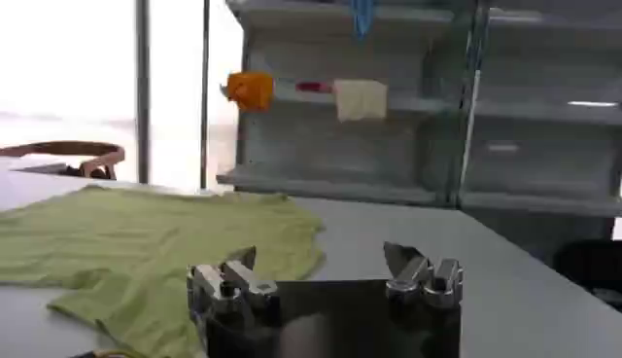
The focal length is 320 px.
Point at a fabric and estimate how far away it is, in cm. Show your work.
Location: (360, 93)
Edge pixels: (336, 100), (386, 100)
Apparent size = 386 - 336 = 50 px
Real size ≈ 19.5 cm
Distance from the camera = focal length · real size / apparent size = 320 · 19.5 / 50 = 124.8 cm
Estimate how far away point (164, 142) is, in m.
1.945
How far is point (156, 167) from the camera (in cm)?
198.7
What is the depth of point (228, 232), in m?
0.467
